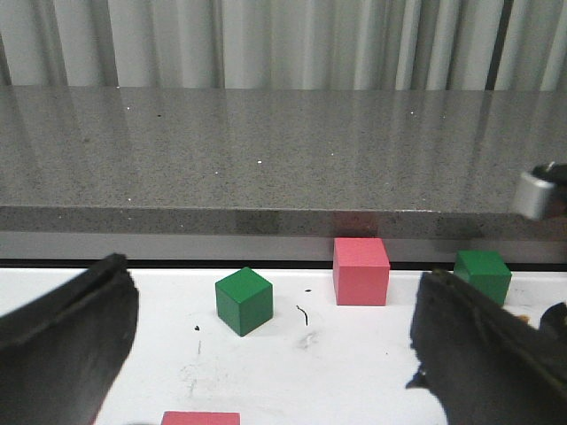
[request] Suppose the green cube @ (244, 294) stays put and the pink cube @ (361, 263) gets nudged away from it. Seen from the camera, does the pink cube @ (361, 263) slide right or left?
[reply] Right
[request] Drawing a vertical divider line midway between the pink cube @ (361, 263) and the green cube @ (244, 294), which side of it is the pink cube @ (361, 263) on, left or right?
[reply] Right
